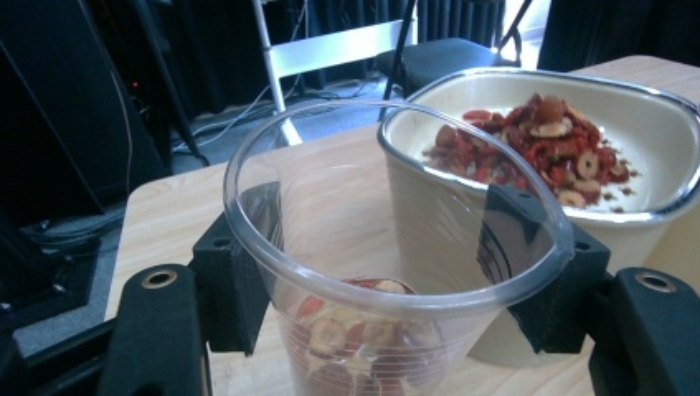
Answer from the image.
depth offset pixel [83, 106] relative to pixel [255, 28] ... -0.761 metres
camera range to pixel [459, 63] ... 1.087 metres
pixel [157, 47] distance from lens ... 1.181 metres
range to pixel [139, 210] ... 0.380 metres
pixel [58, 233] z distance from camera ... 1.238 metres
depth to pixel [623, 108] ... 0.208 metres
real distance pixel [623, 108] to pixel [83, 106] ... 1.347 metres
